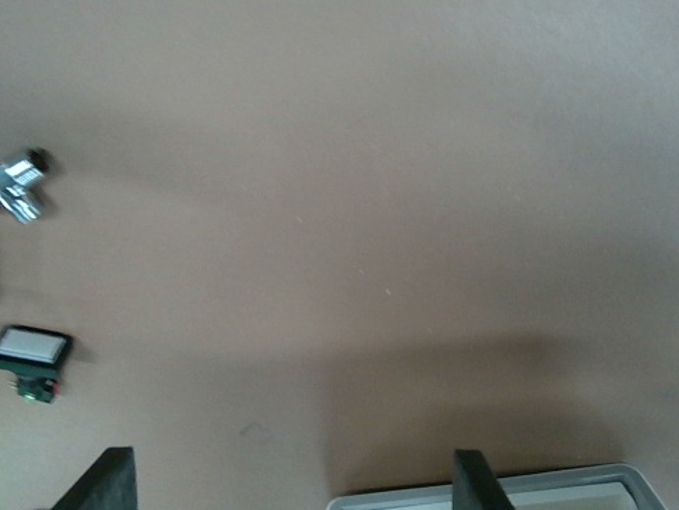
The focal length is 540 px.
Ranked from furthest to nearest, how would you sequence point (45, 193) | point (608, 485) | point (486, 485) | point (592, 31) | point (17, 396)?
point (608, 485) → point (17, 396) → point (45, 193) → point (592, 31) → point (486, 485)

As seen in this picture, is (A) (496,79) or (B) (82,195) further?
(B) (82,195)

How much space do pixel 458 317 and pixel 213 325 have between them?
0.610ft

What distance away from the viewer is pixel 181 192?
13.94 inches

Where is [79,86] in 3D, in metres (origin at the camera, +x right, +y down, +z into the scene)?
(-0.156, -0.101, 0.322)

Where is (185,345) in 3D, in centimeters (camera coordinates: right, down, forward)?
(-11.9, 7.0, 41.1)

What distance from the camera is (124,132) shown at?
33.5 cm

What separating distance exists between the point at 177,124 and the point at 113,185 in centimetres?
6.1

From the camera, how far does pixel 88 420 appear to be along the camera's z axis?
44.3 cm

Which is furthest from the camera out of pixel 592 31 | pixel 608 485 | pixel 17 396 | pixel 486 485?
pixel 608 485

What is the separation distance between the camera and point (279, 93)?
32.8 centimetres

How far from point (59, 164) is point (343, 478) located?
35.2 cm

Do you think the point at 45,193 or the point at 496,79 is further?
the point at 45,193

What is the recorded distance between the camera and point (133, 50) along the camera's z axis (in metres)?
0.314

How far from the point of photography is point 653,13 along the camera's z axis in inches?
12.41

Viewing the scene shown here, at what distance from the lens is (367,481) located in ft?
1.600

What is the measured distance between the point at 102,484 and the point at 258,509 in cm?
41.8

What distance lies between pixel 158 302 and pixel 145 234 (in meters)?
0.055

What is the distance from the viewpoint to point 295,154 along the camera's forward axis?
13.61 inches

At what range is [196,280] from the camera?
15.14 inches

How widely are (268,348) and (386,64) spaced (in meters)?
0.222

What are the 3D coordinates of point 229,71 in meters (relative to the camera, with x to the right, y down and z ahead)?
(-0.065, -0.109, 0.321)

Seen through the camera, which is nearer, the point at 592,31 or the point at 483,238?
the point at 592,31
